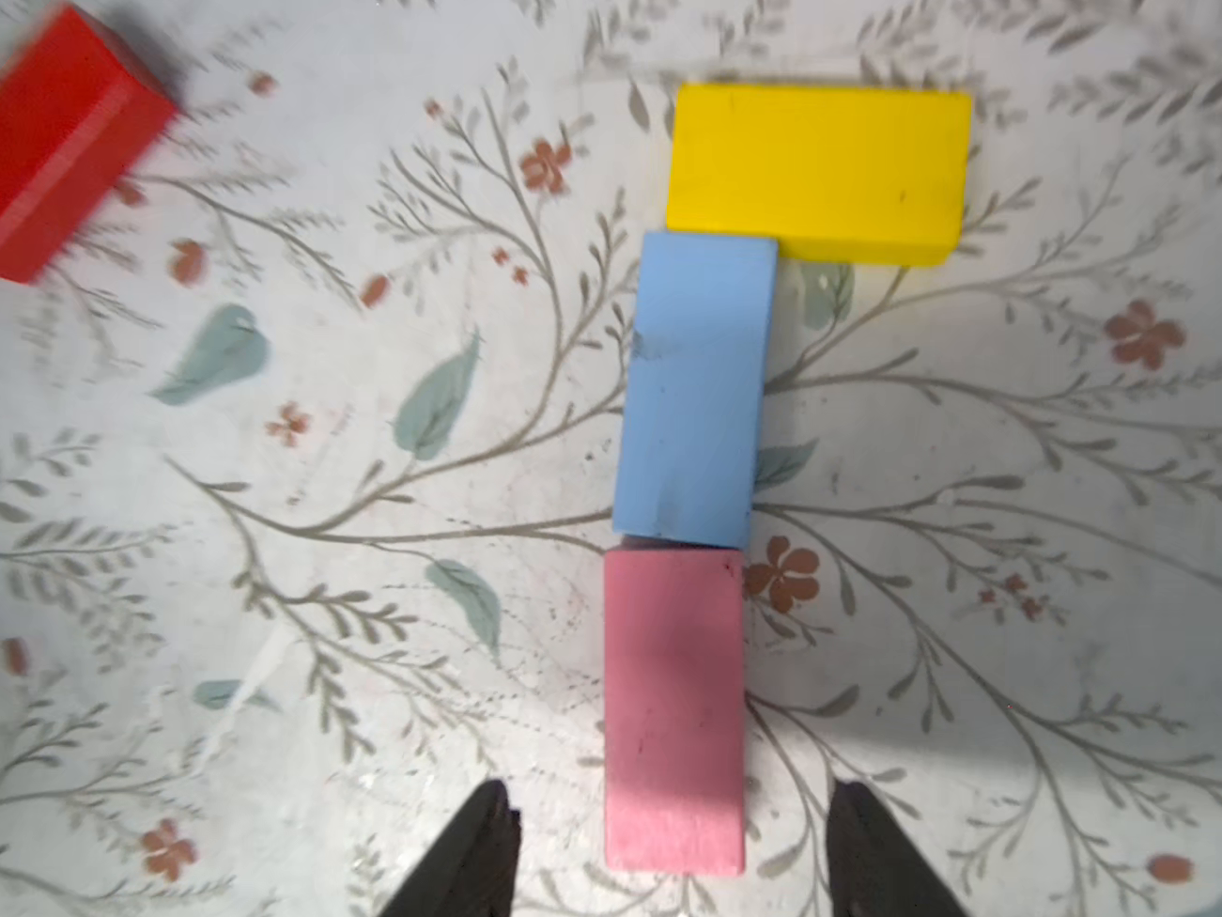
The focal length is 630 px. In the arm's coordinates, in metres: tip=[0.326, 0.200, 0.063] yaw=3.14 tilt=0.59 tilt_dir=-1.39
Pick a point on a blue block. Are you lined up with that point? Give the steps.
Blue block: at (707, 277)
Where the gripper would land: (700, 747)
Gap right in the image ~ 0.001 m
Gap up in the image ~ 0.090 m
Image right, in the arm's axes = (cos(yaw), sin(yaw)) = (cos(3.14), sin(3.14)) = (-1.000, 0.002)
Image up, in the arm's axes = (-sin(yaw), cos(yaw)) = (-0.002, -1.000)
Move = gap right * image right + gap up * image up = 0.001 * (-1.000, 0.002) + 0.090 * (-0.002, -1.000) = (-0.001, -0.090) m
New position = tip + move = (0.326, 0.200) + (-0.001, -0.090) = (0.325, 0.110) m
Length of the move = sqrt((-0.001)**2 + (-0.090)**2) = 0.090 m
Lined up (within 0.02 m)? 0.090 >= 0.02, so no
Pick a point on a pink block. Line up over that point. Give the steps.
Pink block: at (670, 591)
Where the gripper would land: (700, 747)
Gap right in the image ~ -0.007 m
Gap up in the image ~ 0.029 m
Image right, in the arm's axes = (cos(yaw), sin(yaw)) = (cos(3.14), sin(3.14)) = (-1.000, 0.002)
Image up, in the arm's axes = (-sin(yaw), cos(yaw)) = (-0.002, -1.000)
Move = gap right * image right + gap up * image up = -0.007 * (-1.000, 0.002) + 0.029 * (-0.002, -1.000) = (0.007, -0.029) m
New position = tip + move = (0.326, 0.200) + (0.007, -0.029) = (0.333, 0.171) m
Length of the move = sqrt(0.007**2 + (-0.029)**2) = 0.030 m
Lined up to begin with (within 0.02 m)? 0.030 >= 0.02, so no
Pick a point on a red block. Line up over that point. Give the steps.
Red block: at (62, 125)
Where the gripper would land: (700, 747)
Gap right in the image ~ -0.155 m
Gap up in the image ~ 0.131 m
Image right, in the arm's axes = (cos(yaw), sin(yaw)) = (cos(3.14), sin(3.14)) = (-1.000, 0.002)
Image up, in the arm's axes = (-sin(yaw), cos(yaw)) = (-0.002, -1.000)
Move = gap right * image right + gap up * image up = -0.155 * (-1.000, 0.002) + 0.131 * (-0.002, -1.000) = (0.155, -0.131) m
New position = tip + move = (0.326, 0.200) + (0.155, -0.131) = (0.481, 0.069) m
Length of the move = sqrt(0.155**2 + (-0.131)**2) = 0.203 m
Lined up to begin with (within 0.02 m)? 0.203 >= 0.02, so no
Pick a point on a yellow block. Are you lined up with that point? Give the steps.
Yellow block: at (820, 168)
Where the gripper would land: (700, 747)
Gap right in the image ~ 0.025 m
Gap up in the image ~ 0.110 m
Image right, in the arm's axes = (cos(yaw), sin(yaw)) = (cos(3.14), sin(3.14)) = (-1.000, 0.002)
Image up, in the arm's axes = (-sin(yaw), cos(yaw)) = (-0.002, -1.000)
Move = gap right * image right + gap up * image up = 0.025 * (-1.000, 0.002) + 0.110 * (-0.002, -1.000) = (-0.025, -0.110) m
New position = tip + move = (0.326, 0.200) + (-0.025, -0.110) = (0.301, 0.090) m
Length of the move = sqrt((-0.025)**2 + (-0.110)**2) = 0.113 m
Lined up (within 0.02 m)? 0.113 >= 0.02, so no
